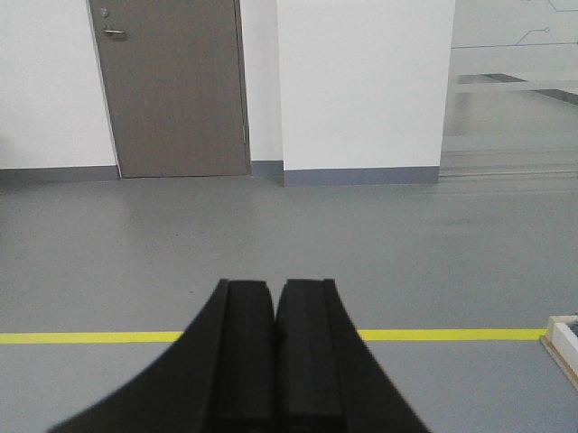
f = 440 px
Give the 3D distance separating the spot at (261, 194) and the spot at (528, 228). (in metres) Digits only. 1.41
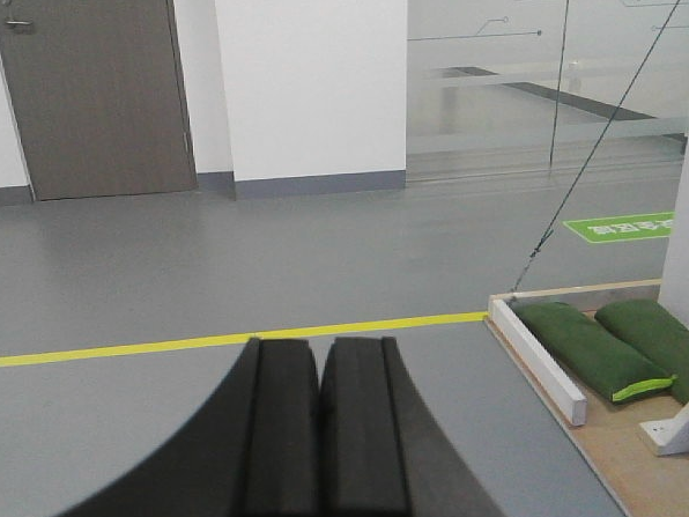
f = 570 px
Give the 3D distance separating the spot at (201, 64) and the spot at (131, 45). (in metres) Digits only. 0.37
